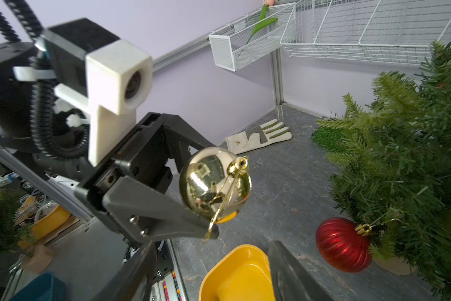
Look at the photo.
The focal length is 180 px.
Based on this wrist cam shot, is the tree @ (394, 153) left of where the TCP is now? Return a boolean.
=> false
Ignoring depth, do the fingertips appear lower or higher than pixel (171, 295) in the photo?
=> higher
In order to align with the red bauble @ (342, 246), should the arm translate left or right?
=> right
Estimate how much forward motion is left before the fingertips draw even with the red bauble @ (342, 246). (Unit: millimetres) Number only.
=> 75
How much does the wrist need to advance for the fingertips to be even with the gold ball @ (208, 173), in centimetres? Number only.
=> 4.4
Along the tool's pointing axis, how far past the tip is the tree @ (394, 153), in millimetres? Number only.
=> 115
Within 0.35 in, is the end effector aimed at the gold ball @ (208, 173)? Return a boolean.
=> false
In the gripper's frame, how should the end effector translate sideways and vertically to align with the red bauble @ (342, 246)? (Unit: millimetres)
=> 151 right, then 93 down
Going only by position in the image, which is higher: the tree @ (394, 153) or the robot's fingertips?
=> the tree @ (394, 153)
